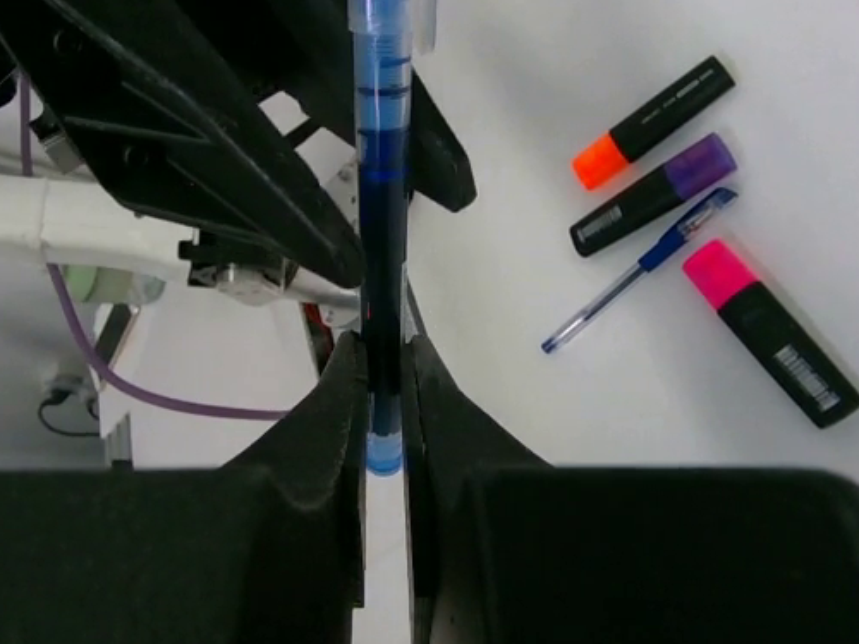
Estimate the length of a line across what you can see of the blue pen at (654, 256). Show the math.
Physical span ≈ 14.8 cm
Opposite edges: (548, 353), (728, 189)
Apparent span = sqrt((728 - 548)^2 + (353 - 189)^2) = 244 px
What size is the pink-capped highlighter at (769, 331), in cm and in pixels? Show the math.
Physical span ≈ 10.4 cm
Opposite edges: (697, 250), (844, 416)
Apparent span = sqrt((844 - 697)^2 + (416 - 250)^2) = 222 px
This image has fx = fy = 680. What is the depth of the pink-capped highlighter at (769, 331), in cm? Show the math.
Distance = focal length * physical span / apparent span = 680 * 10.4 / 222 = 31.9 cm
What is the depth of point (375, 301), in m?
0.135
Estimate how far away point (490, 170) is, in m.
0.511
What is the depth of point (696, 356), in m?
0.369
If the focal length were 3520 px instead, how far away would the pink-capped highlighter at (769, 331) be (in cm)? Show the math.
Distance = focal length * physical span / apparent span = 3520 * 10.4 / 222 = 164.9 cm
